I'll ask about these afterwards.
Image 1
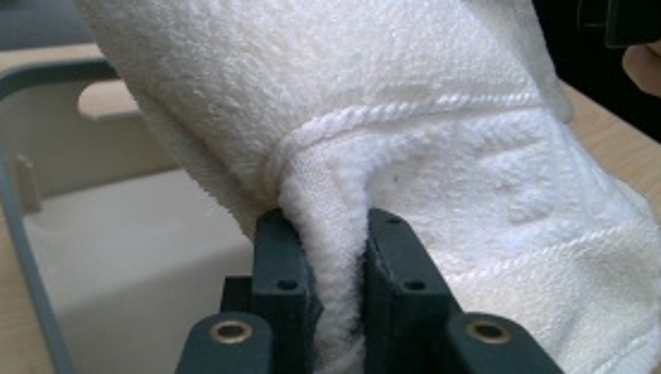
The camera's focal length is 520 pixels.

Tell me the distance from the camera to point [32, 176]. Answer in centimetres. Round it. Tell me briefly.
The image puts point [32, 176] at a depth of 28 cm.
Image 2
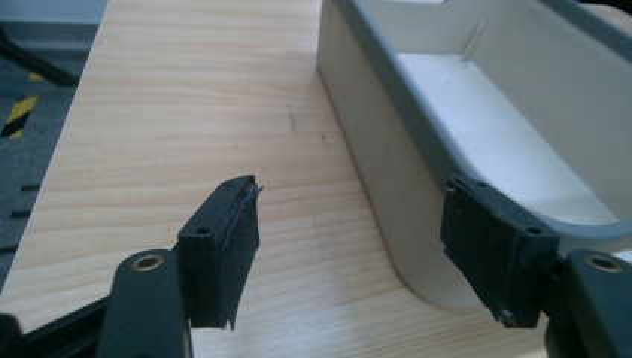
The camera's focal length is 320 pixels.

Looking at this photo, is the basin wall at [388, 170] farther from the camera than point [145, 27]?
No
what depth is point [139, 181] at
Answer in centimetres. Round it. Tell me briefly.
Along the camera's viewing axis, point [139, 181] is 19 cm out.
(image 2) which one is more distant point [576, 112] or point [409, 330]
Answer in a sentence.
As for point [576, 112] and point [409, 330], the farther away is point [576, 112].
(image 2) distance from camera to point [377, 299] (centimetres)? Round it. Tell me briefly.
The image puts point [377, 299] at a depth of 17 cm.
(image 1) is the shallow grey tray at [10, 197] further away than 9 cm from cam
Yes
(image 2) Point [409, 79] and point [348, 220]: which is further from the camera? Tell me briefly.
For point [409, 79] versus point [348, 220], the deeper object is point [348, 220].
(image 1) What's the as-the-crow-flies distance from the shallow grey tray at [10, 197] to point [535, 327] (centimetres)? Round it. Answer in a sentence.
The distance from the shallow grey tray at [10, 197] to point [535, 327] is 19 cm.
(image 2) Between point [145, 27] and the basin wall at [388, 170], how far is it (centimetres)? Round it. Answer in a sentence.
The actual distance between the basin wall at [388, 170] and point [145, 27] is close to 27 cm.
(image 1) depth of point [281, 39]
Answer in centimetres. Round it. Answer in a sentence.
From where the picture was taken, point [281, 39] is about 10 cm away.
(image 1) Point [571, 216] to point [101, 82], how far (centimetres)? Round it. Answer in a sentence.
A string stretched from point [571, 216] to point [101, 82] would measure 25 cm.
